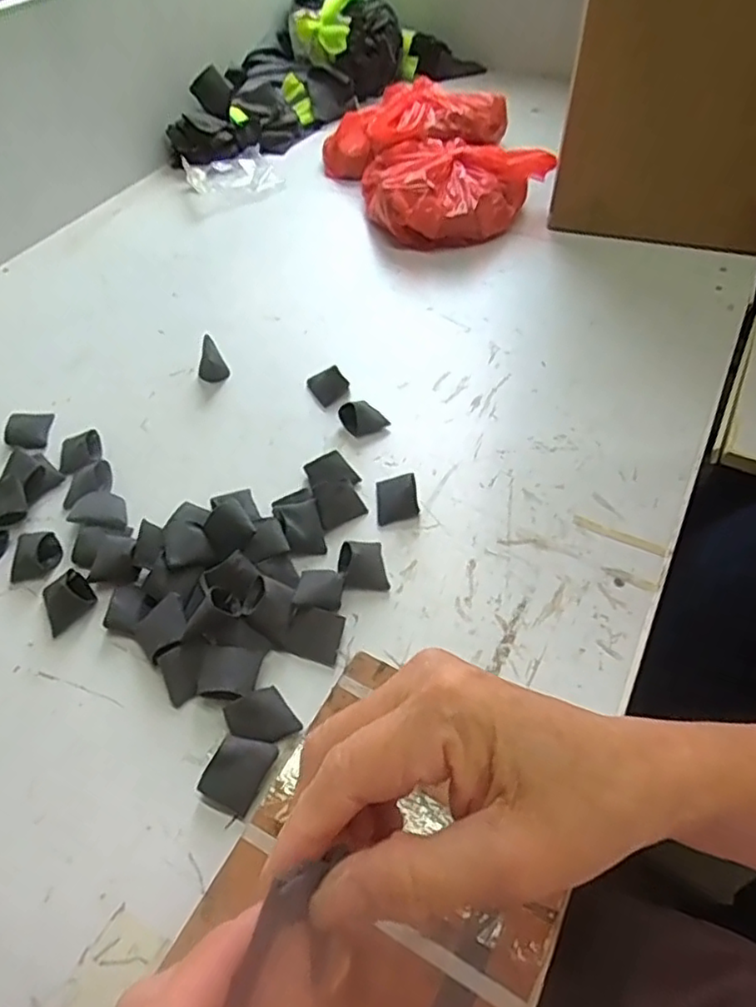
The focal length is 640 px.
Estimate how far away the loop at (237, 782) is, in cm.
41.0
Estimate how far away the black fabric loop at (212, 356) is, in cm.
67.3
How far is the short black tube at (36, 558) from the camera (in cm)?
52.1
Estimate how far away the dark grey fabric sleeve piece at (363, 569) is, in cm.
50.7
